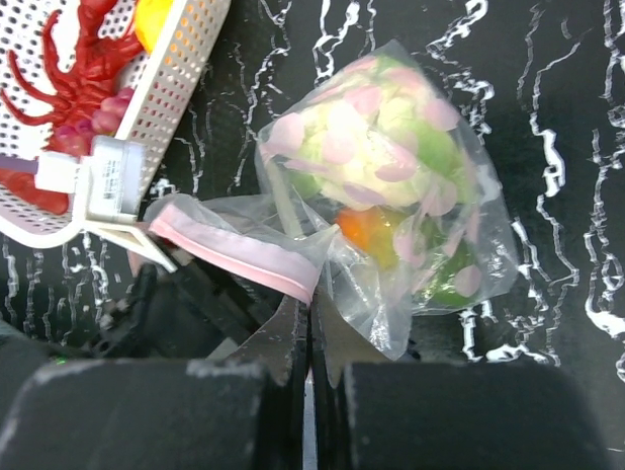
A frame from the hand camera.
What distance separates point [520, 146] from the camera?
Roughly 12.5 inches.
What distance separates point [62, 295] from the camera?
Roughly 18.5 inches.
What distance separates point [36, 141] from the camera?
Roughly 18.5 inches.
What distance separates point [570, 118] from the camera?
Roughly 12.0 inches.
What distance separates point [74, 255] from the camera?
Roughly 18.3 inches.
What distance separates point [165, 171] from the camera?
Roughly 16.7 inches.
